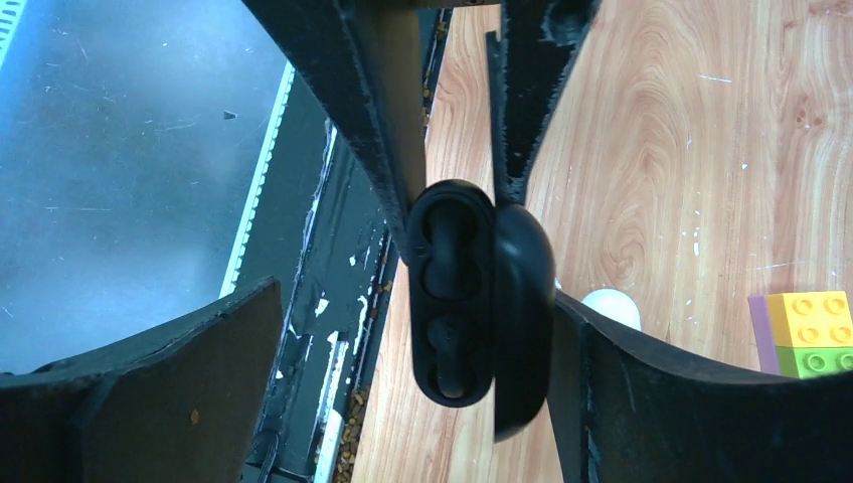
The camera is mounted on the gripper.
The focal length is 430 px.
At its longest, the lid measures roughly 2.1 inches.
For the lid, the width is 0.5 inches.
